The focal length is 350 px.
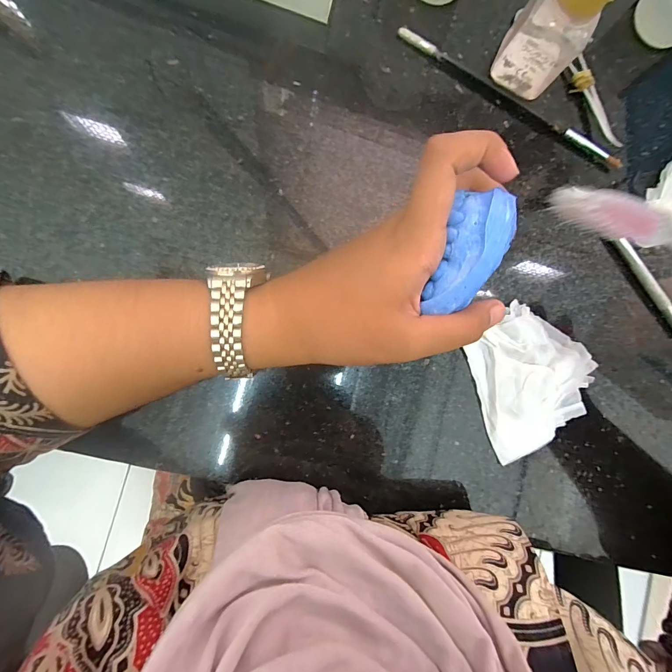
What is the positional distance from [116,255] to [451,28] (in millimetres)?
287

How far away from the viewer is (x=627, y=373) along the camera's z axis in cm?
26.5

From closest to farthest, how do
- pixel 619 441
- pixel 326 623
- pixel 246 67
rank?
pixel 326 623
pixel 246 67
pixel 619 441

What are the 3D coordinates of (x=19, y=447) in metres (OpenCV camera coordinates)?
(-0.144, 0.051, 0.159)

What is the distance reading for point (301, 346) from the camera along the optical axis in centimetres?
17.1

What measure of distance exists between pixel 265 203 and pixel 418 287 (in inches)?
5.04

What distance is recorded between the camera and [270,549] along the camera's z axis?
143mm

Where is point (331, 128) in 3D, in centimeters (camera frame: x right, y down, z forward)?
(-0.3, -14.3, 24.1)

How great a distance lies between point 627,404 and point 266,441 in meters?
0.267

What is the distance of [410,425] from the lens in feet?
0.782

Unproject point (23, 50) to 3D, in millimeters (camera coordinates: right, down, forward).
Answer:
(-191, -174, 214)

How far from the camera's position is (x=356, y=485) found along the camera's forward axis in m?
0.231

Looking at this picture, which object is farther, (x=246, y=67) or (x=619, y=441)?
(x=619, y=441)

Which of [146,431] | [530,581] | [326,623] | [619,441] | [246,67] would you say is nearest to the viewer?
[326,623]

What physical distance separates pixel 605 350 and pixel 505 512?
14.1cm

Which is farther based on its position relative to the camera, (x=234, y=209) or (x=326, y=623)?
(x=234, y=209)

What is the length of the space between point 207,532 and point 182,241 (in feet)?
0.557

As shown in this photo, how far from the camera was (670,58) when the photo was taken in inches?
12.18

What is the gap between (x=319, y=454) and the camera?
23.0cm

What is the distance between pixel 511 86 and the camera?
26.2 cm

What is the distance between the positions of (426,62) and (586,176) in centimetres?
14.9

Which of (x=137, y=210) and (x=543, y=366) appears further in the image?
(x=543, y=366)

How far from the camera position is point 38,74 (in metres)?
0.216
